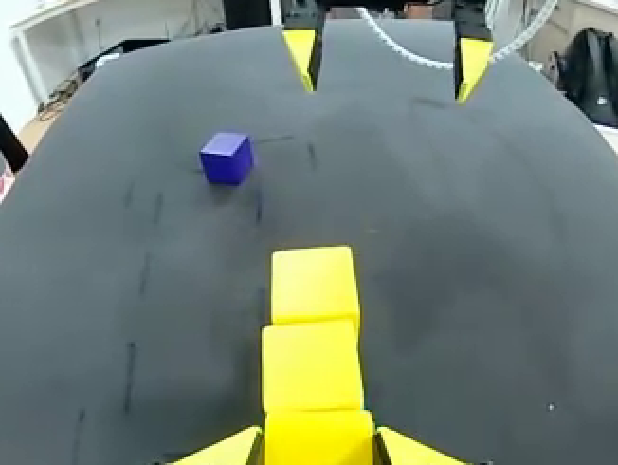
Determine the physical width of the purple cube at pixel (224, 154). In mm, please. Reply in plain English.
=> Something like 43 mm.
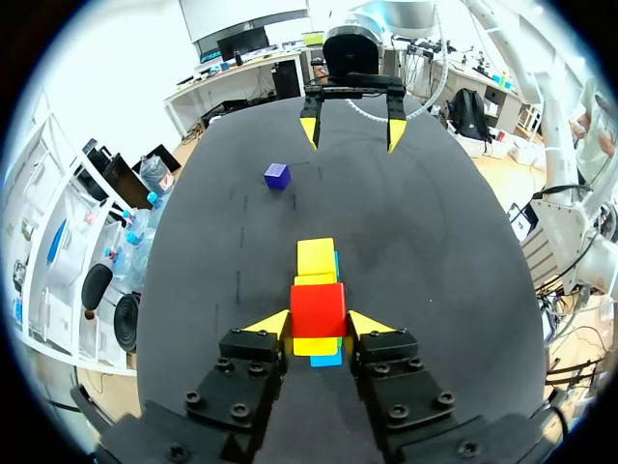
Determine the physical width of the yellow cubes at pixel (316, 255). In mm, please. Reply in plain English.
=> Something like 30 mm.
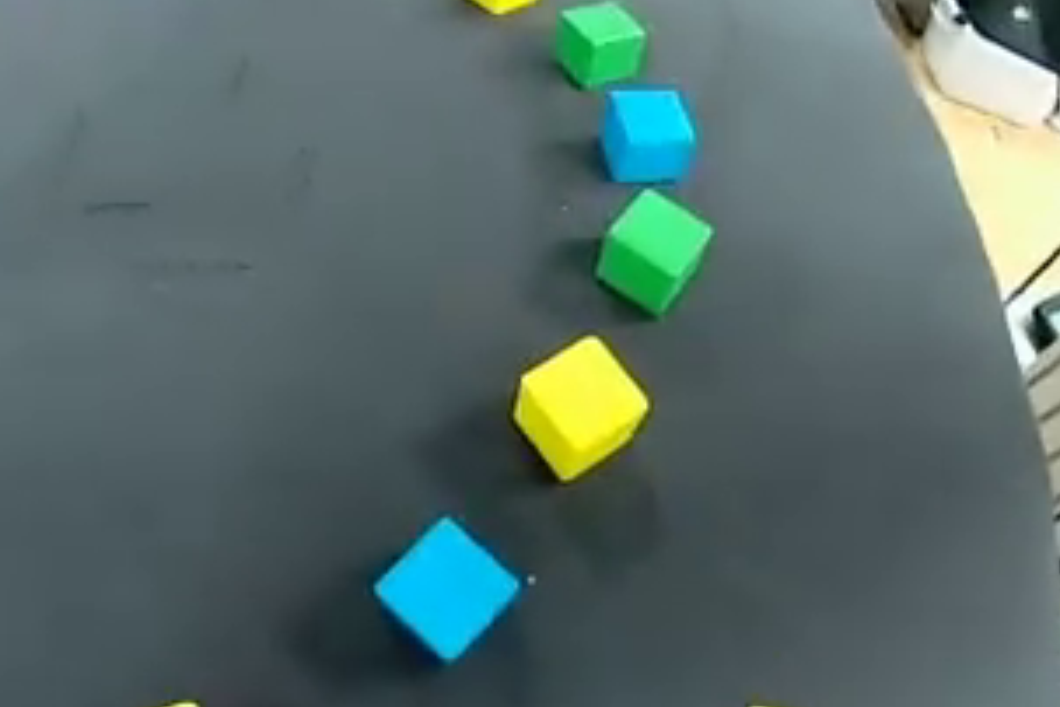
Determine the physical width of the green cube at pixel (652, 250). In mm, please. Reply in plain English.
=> Something like 35 mm.
